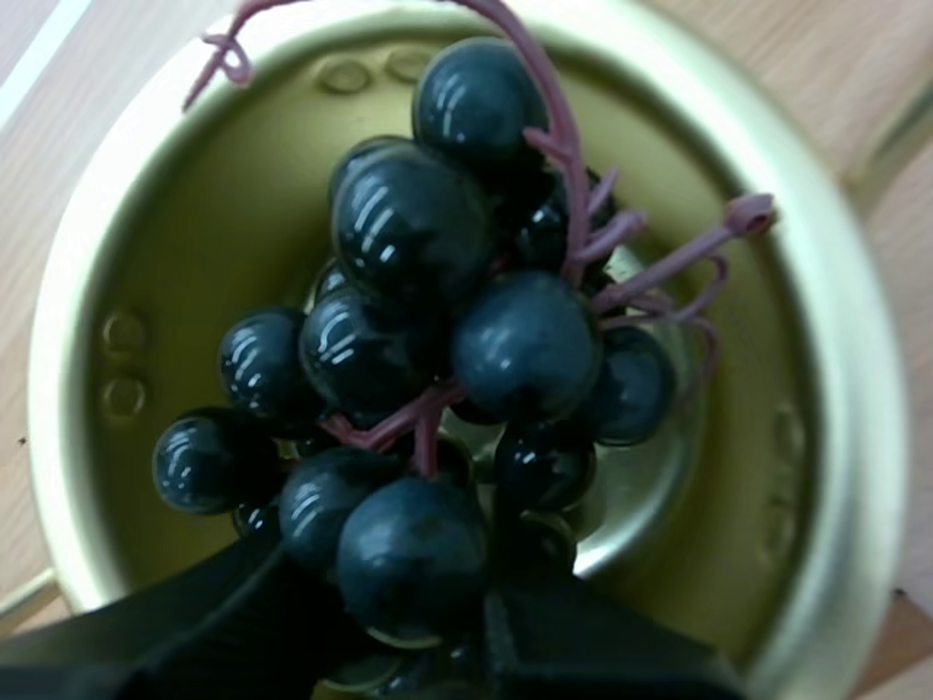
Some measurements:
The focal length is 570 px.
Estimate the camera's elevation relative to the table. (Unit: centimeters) 16
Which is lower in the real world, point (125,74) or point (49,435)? point (125,74)
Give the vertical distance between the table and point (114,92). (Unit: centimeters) 0
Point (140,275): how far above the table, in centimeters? 6
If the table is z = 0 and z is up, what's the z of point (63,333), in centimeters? 7
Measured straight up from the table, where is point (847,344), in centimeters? 7
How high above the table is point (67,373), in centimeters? 7
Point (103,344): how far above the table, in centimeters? 6
